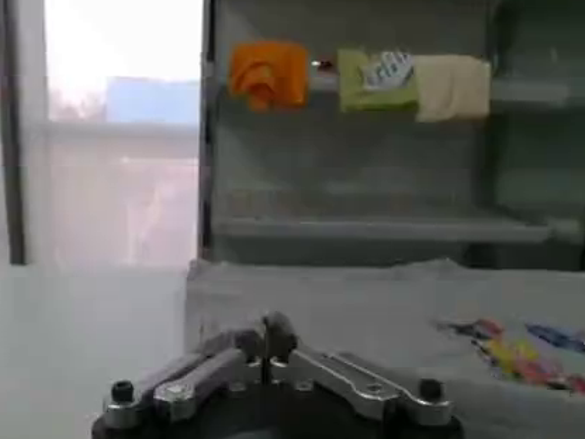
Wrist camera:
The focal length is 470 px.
The surface at x=398, y=227 and the shirt seen at x=457, y=349 sit about 79.0 centimeters from each other.
Checking the shirt seen at x=457, y=349 against the surface at x=407, y=277, the farther from the camera turns out to be the surface at x=407, y=277.
From the lens, the surface at x=317, y=34 is about 149.1 centimeters away.
The distance between the camera and the surface at x=398, y=227 comes out to 122.1 centimeters.
The surface at x=117, y=180 has a depth from the camera of 164.4 centimeters.
From where the picture was taken, the surface at x=362, y=253 is about 159.8 centimeters away.
The camera is separated from the surface at x=478, y=331 by 48.8 centimeters.
Measured in 3D, the distance from the surface at x=362, y=253 to the surface at x=407, y=277 is 96.8 centimeters.
